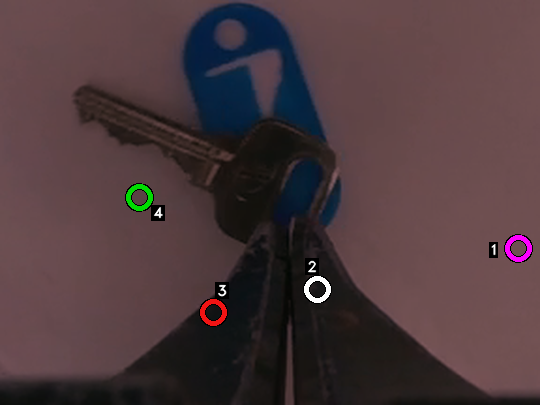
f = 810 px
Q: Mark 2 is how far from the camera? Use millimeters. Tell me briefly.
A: Mark 2 lies at roughly 108 mm from the camera.
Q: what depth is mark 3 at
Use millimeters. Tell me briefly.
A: The picture puts mark 3 at a depth of 101 mm.
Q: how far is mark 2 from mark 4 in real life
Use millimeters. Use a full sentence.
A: In the real scene, mark 4 and mark 2 are separated by 60 mm, point to point.
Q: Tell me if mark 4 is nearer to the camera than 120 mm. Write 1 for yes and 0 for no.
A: 0
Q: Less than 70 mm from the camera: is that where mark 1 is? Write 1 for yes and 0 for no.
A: 0
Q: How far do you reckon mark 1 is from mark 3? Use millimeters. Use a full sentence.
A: A straight line from mark 1 to mark 3 would be 85 mm long.
